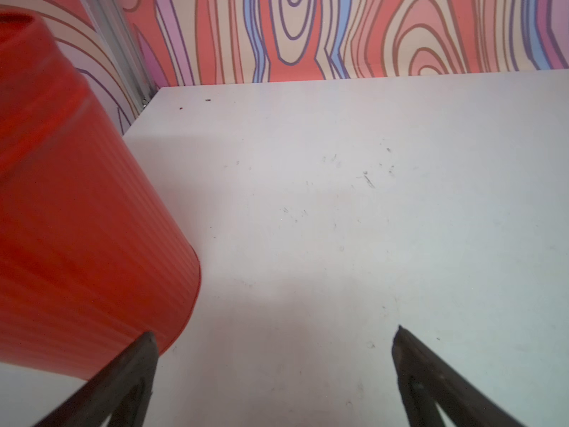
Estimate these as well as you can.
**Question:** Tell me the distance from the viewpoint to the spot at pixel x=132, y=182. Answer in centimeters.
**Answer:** It's 10.8 cm away.

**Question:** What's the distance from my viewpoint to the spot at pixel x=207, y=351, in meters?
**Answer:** 0.154 m.

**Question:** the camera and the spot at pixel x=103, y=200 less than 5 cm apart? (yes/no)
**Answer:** no

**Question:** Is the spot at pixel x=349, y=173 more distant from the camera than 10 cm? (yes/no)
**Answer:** yes

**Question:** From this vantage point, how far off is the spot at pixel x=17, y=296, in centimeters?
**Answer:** Depth: 7.4 cm.

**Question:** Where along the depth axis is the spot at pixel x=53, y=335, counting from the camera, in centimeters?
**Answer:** 9.1 cm from the camera.

